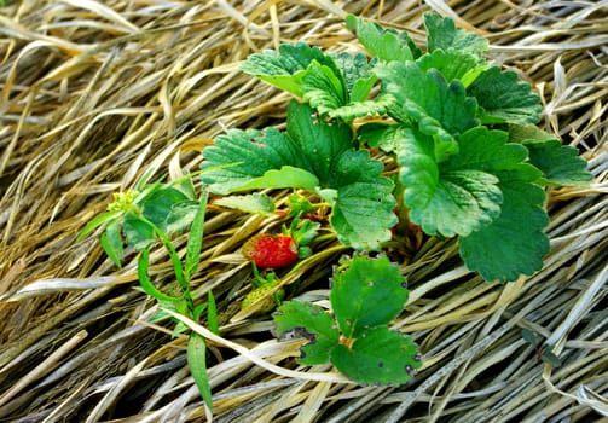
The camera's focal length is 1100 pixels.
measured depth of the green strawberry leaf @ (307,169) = 25 inches
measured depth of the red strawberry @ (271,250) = 25 inches
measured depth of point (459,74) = 24 inches
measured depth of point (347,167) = 24 inches
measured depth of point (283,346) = 24 inches
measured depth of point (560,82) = 27 inches
